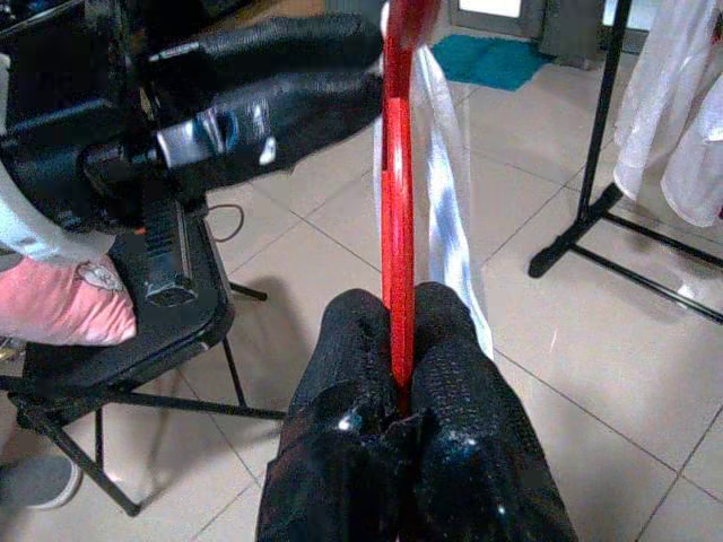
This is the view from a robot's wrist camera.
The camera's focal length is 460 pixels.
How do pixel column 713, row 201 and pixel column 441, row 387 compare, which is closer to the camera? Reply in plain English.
Pixel column 441, row 387 is closer.
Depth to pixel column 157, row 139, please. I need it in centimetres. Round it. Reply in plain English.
I'd estimate 13 cm.
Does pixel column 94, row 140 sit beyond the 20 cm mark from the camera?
no
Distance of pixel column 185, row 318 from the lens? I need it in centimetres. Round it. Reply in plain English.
78 cm, roughly.
